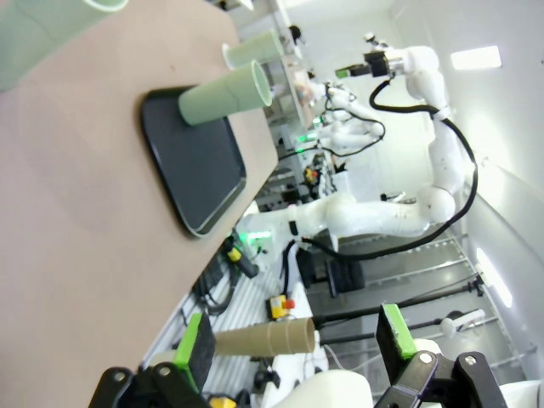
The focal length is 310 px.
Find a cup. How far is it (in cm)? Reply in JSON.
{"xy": [240, 91], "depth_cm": 50.0}
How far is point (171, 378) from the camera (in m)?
0.098
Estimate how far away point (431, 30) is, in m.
3.461
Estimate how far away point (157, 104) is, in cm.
48.2
